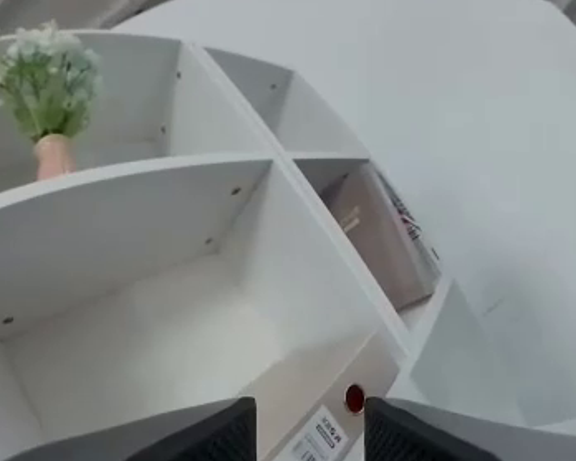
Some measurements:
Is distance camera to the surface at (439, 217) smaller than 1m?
yes
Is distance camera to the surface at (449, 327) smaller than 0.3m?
no
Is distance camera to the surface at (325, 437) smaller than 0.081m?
no
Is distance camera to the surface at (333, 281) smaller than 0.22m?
no
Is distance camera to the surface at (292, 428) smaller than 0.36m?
yes
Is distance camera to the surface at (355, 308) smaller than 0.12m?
no
